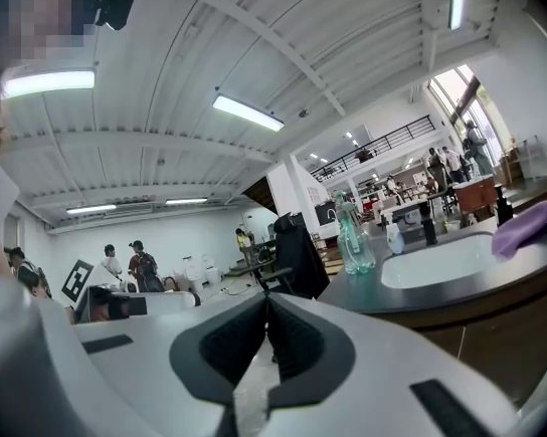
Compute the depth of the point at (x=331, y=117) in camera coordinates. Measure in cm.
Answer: 263.9
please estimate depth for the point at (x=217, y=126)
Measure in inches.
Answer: 85.7
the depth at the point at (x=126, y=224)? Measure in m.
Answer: 3.219
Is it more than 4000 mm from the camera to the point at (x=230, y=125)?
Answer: No.
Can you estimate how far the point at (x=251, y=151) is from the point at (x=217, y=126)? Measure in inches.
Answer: 42.8
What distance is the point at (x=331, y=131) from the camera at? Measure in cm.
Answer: 285.3
